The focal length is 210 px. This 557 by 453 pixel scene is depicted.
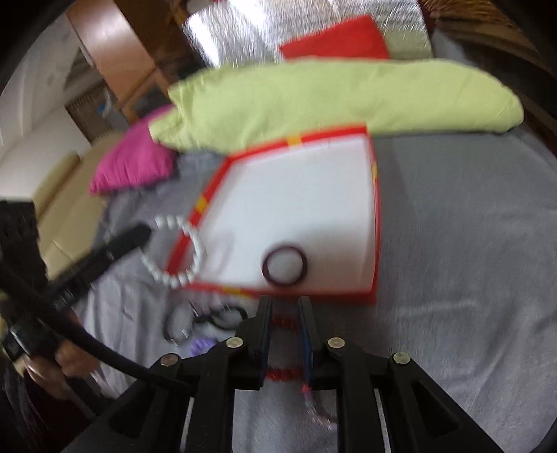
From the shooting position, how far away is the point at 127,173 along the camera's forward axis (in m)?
0.533

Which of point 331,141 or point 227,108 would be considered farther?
point 227,108

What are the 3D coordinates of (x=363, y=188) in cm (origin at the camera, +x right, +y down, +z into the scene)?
(9.7, -6.8, 23.5)

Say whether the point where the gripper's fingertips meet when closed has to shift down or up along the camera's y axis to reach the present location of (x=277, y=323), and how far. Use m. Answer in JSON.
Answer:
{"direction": "down", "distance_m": 0.035}

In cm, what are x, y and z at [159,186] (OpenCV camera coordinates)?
(-40.9, -19.7, 61.5)

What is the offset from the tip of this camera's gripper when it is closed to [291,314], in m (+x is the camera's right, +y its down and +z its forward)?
(0.008, 0.026, 0.059)

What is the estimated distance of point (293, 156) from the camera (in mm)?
338

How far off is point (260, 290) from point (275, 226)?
0.087 metres

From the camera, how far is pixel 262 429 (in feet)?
0.442

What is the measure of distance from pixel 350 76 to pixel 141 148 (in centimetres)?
60.9

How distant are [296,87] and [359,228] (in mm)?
285

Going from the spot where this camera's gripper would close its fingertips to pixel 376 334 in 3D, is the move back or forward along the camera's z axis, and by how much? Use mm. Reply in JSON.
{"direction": "forward", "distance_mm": 19}

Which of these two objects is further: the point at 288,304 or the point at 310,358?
the point at 288,304

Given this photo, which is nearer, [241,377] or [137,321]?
[241,377]

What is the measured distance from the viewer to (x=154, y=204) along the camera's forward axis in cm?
55.0

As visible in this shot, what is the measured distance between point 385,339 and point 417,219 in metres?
0.125

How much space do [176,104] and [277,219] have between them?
0.456m

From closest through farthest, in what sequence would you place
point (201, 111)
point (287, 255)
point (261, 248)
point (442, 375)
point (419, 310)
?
point (442, 375), point (419, 310), point (287, 255), point (261, 248), point (201, 111)

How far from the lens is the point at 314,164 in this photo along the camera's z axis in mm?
302

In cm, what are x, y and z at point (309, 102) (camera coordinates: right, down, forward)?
(4.8, -25.0, 31.1)

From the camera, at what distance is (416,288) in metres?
0.153

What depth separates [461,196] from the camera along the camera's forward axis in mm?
179

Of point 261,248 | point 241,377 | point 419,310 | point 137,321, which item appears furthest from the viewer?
point 137,321

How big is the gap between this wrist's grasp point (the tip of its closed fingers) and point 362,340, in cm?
7.7

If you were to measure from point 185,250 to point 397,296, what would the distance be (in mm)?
287

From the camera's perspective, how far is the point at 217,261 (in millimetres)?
269

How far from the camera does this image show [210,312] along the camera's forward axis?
0.743 feet
